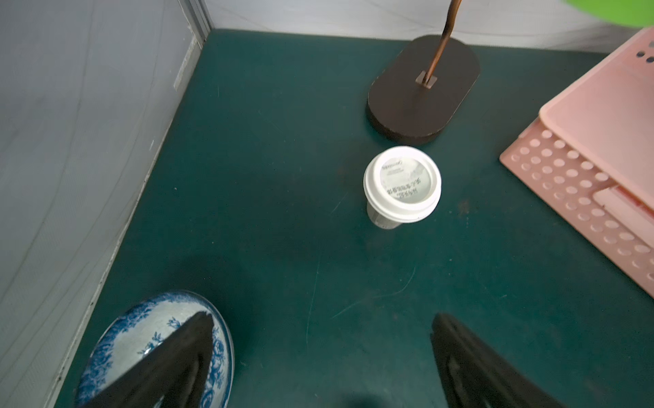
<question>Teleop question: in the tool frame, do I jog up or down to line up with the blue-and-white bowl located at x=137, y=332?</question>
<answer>Down.</answer>
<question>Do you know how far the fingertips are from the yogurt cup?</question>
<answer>About 15.8 cm.</answer>
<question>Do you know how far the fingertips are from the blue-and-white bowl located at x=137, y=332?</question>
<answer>About 21.0 cm.</answer>
